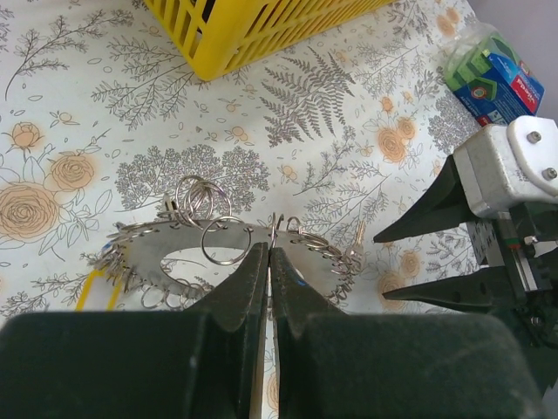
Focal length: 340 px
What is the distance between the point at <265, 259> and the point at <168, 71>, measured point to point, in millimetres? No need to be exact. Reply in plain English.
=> roughly 243 millimetres
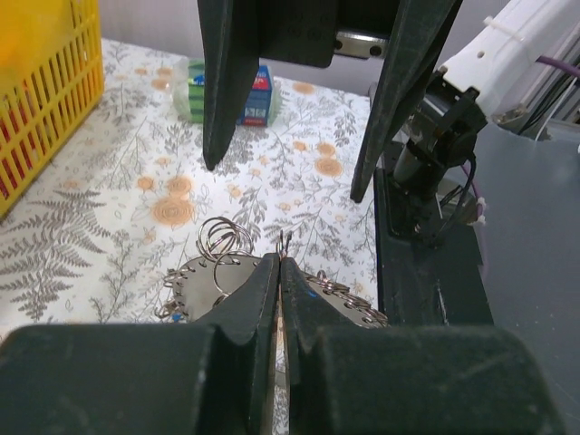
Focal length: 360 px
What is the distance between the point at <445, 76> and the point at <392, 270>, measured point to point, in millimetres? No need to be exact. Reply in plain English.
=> roughly 217 millimetres
